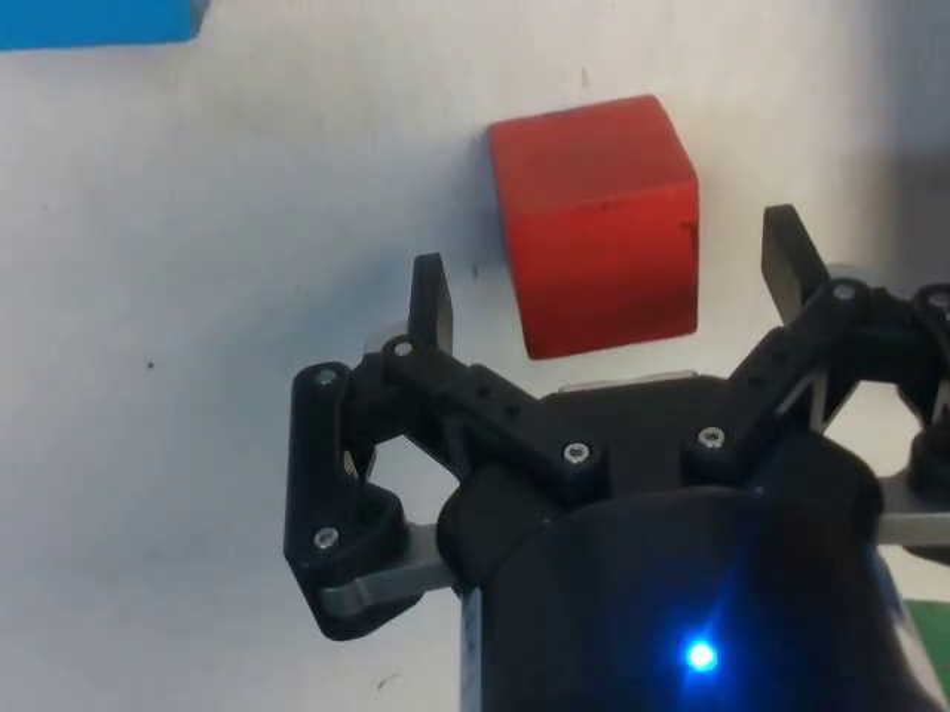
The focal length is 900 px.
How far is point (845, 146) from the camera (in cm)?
27.2
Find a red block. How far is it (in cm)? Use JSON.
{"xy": [597, 223], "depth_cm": 22.0}
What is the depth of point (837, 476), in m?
0.132
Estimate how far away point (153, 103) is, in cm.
24.5
